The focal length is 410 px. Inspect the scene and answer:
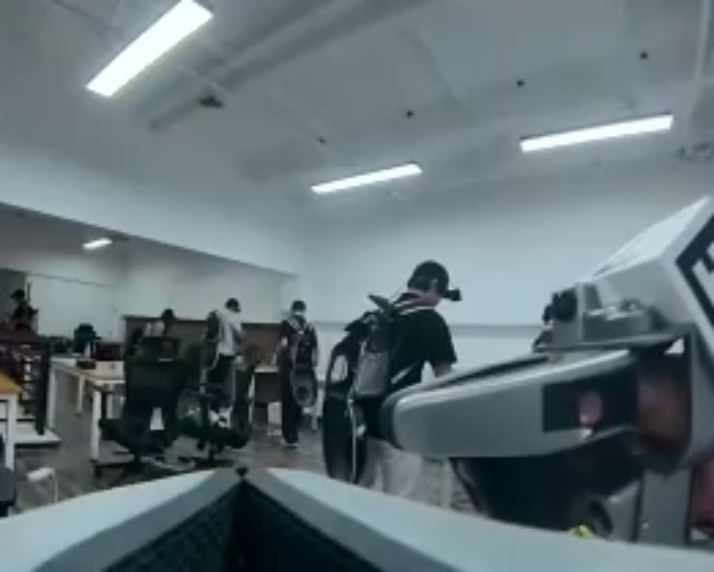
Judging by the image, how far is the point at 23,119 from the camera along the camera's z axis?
2.692 meters

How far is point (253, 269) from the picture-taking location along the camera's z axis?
5.437m

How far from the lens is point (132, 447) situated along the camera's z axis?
245.2 centimetres

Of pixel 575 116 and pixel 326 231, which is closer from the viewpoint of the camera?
pixel 575 116

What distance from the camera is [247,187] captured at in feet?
16.736

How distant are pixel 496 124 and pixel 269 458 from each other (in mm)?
3891

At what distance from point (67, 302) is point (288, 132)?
135.72 inches

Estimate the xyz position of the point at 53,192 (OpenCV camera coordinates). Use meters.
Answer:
(-2.652, -0.840, 2.965)

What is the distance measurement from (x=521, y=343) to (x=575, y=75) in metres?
2.720

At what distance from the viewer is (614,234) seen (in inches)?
167.89

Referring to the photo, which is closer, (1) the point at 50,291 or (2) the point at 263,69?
(2) the point at 263,69

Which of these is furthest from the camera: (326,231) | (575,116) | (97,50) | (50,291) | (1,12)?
(326,231)

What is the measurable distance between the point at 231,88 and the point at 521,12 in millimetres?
2433

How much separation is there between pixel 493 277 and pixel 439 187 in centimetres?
125.1

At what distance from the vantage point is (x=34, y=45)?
8.395 feet

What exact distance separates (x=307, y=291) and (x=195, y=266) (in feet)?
5.191

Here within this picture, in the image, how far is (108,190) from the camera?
344.9 centimetres

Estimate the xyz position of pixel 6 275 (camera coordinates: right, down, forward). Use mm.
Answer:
(-4066, -102, 3746)

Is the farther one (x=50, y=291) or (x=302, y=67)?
(x=50, y=291)

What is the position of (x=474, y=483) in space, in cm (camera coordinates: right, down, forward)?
(5.7, 9.0, 18.7)

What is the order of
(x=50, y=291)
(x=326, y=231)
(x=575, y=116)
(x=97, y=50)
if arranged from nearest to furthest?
1. (x=97, y=50)
2. (x=575, y=116)
3. (x=50, y=291)
4. (x=326, y=231)

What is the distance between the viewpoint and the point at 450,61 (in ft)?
10.700

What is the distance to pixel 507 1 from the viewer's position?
103.42 inches
